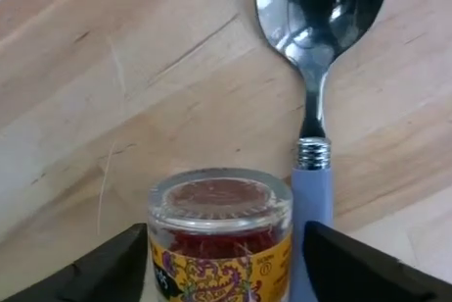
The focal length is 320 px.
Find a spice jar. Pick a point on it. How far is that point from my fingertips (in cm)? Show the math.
Where the fingertips would meet: pixel (227, 235), depth: about 11.0 cm
Spice jar: pixel (219, 207), depth: about 8.3 cm
Ahead = object depth - fingertip depth = 8.3 - 11.0 = -2.7 cm
Right of the fingertips: about -0.4 cm
Down from the fingertips: about -1.2 cm
Total distance = sqrt(ahead^2 + right^2 + down^2) = sqrt((-2.7)^2 + (-0.4)^2 + (-1.2)^2) = 3.0 cm
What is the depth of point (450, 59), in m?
0.101
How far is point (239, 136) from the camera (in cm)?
10.6
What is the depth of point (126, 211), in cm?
11.4
